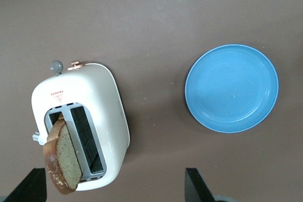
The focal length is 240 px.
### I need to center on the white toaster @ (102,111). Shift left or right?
left

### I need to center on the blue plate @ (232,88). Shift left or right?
right

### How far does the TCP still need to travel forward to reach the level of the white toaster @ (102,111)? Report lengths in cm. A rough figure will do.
25 centimetres

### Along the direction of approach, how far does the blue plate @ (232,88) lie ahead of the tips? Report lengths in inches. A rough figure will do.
15 inches

